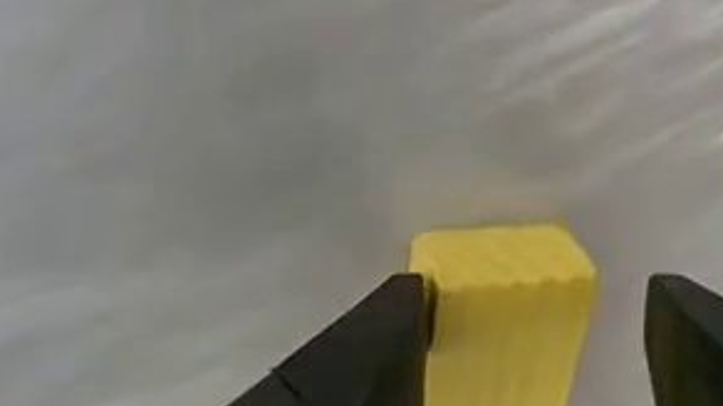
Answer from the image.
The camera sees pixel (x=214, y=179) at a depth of 11 centimetres.
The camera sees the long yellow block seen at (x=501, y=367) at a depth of 12 centimetres.
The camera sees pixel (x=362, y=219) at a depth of 12 centimetres.
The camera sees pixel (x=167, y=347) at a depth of 13 centimetres.
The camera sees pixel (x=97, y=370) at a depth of 13 centimetres.
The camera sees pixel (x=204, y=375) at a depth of 13 centimetres.
